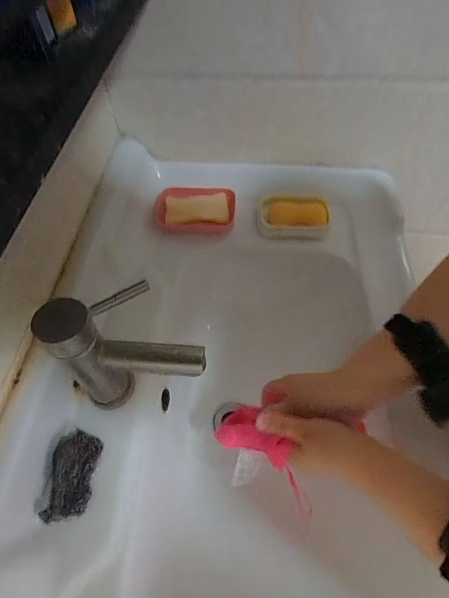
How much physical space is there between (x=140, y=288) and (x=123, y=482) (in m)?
0.254

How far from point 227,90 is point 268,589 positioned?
24.83 inches

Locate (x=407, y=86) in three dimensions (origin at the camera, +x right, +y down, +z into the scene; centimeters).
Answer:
(25.9, -30.2, 46.7)

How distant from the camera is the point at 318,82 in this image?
1.529 ft

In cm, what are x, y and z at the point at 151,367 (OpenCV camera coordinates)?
(-6.9, 6.4, 31.7)

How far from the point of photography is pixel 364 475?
30.9cm

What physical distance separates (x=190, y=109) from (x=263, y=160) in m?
0.145

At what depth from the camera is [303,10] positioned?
0.407 metres

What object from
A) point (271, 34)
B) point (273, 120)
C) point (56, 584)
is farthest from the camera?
point (273, 120)

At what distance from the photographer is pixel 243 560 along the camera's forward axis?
389mm

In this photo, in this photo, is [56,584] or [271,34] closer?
[56,584]

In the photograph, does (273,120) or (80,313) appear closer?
(80,313)

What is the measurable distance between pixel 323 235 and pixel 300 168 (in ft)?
0.442

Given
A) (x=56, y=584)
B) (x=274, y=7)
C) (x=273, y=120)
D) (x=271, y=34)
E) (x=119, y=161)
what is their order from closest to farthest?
(x=56, y=584) < (x=274, y=7) < (x=271, y=34) < (x=273, y=120) < (x=119, y=161)

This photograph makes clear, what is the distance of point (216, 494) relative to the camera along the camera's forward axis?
44.7 centimetres

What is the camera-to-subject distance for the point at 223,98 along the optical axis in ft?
1.624

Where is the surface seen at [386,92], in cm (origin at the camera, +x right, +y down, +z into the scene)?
(23.3, -29.8, 47.5)

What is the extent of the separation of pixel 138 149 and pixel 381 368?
50.2cm

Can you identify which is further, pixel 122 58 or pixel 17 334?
pixel 122 58

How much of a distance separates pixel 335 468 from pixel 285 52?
1.839ft

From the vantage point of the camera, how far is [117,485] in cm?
40.2

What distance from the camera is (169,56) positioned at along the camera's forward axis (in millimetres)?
461

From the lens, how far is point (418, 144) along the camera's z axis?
21.14 inches
